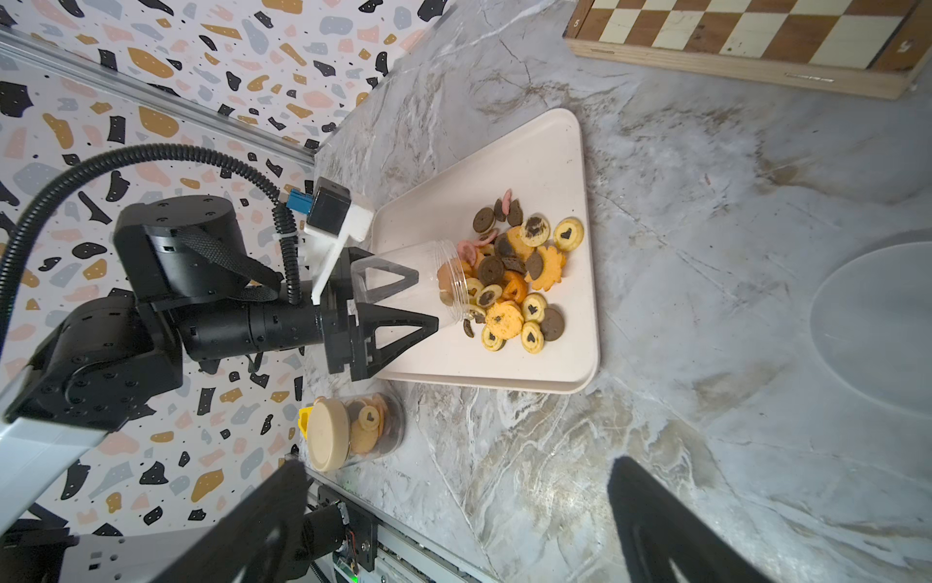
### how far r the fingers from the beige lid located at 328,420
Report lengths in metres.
0.368

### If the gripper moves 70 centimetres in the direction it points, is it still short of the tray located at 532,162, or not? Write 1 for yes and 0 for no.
0

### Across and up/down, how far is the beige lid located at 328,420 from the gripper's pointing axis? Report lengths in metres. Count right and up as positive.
-0.166, -0.231

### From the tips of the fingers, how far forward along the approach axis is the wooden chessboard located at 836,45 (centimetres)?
16.5

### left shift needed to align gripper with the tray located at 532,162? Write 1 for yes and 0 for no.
0

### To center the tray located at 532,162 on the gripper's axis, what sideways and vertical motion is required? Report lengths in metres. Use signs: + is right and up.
0.078, 0.043

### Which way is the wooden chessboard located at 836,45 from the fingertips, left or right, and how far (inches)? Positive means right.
8.5

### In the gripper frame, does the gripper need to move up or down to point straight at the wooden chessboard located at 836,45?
up

